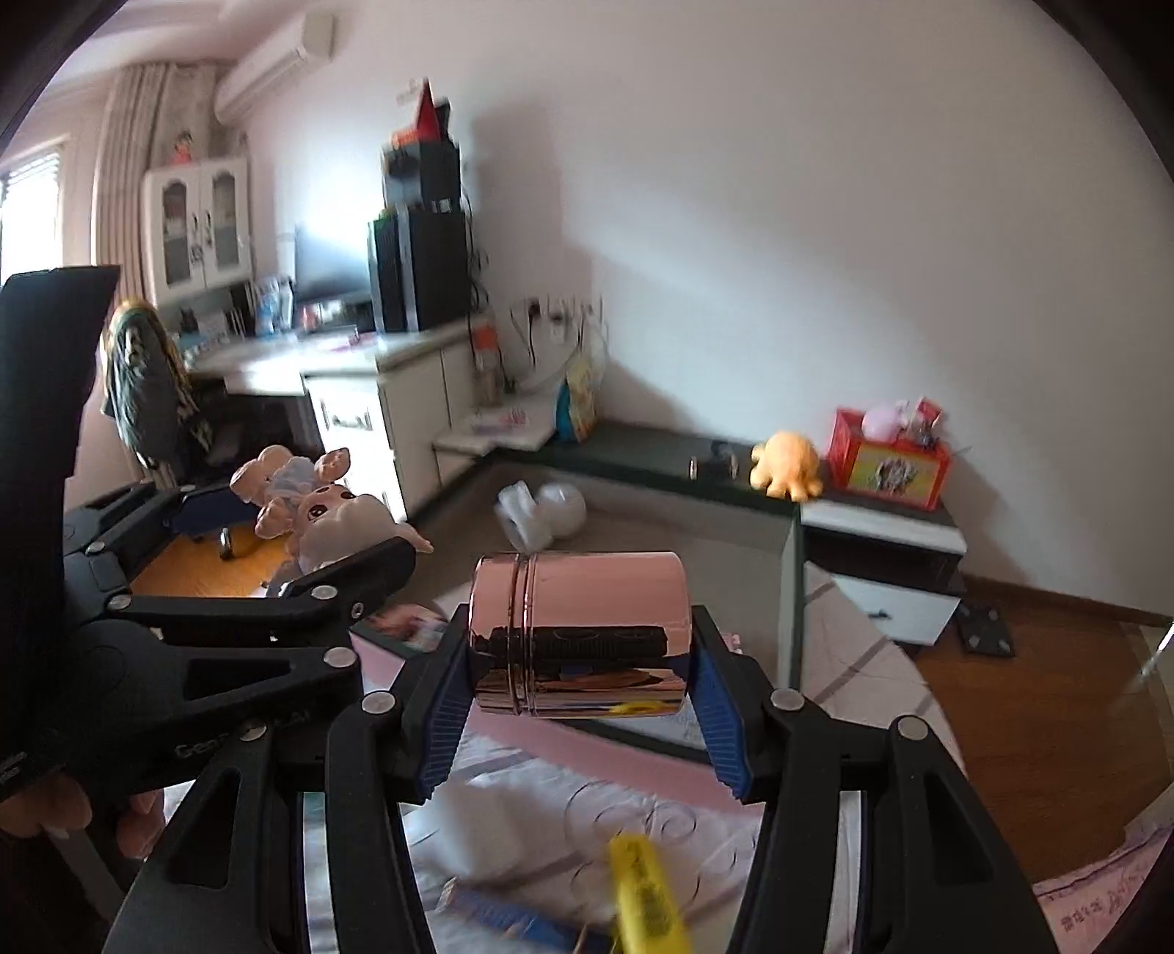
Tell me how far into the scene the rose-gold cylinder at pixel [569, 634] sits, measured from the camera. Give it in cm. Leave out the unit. 9.6
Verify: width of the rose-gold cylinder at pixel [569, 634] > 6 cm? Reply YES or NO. NO
